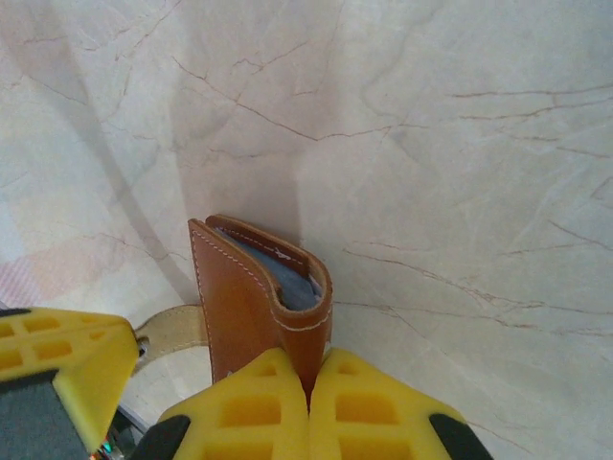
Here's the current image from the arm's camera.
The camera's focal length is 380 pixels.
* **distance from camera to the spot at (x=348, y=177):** 4 inches
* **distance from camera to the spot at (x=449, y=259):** 3 inches
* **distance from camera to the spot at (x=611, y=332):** 3 inches
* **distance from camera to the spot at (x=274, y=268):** 4 inches
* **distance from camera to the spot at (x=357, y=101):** 4 inches
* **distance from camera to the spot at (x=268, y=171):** 4 inches
